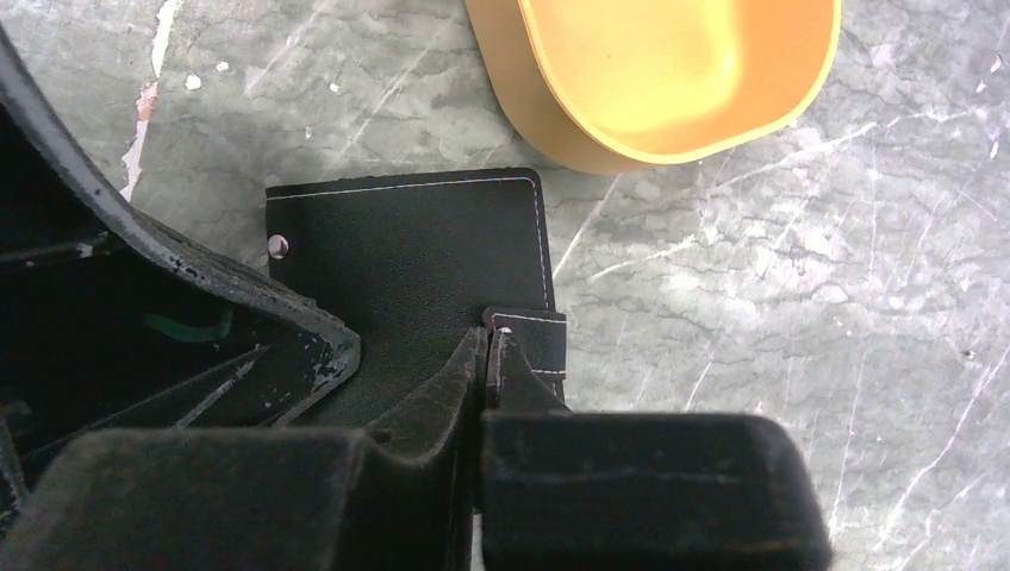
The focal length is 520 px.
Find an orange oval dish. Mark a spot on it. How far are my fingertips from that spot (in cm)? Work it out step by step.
Where the fingertips would meet: at (494, 348), depth ≈ 14.9 cm
Orange oval dish: at (640, 83), depth ≈ 17.7 cm
Forward = object depth − fingertip depth = 17.7 − 14.9 = 2.8 cm
Right of the fingertips ≈ 4.9 cm
Down from the fingertips ≈ -8.7 cm
Total distance = √(forward² + right² + down²) = √(2.8² + 4.9² + (-8.7)²) = 10.4 cm
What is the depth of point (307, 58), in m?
0.146
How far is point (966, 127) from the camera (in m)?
0.241
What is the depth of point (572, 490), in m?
0.031
